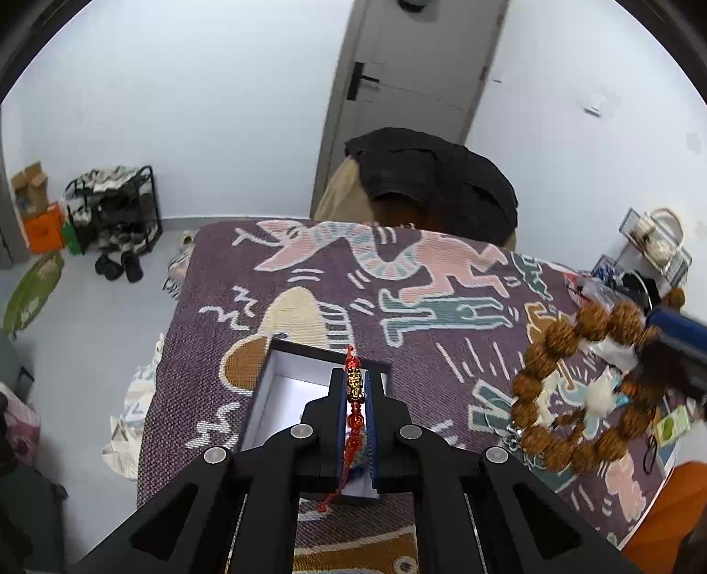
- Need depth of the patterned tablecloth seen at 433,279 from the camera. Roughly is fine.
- 17 inches.
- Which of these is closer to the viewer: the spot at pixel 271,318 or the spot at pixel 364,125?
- The spot at pixel 271,318.
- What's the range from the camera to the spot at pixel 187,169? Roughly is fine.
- 53 inches.
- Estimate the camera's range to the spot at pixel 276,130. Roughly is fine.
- 53 inches.
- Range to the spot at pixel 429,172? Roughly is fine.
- 24 inches.
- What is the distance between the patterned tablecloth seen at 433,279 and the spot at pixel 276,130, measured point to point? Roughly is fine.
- 54 inches.
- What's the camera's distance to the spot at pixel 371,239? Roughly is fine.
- 18 inches.
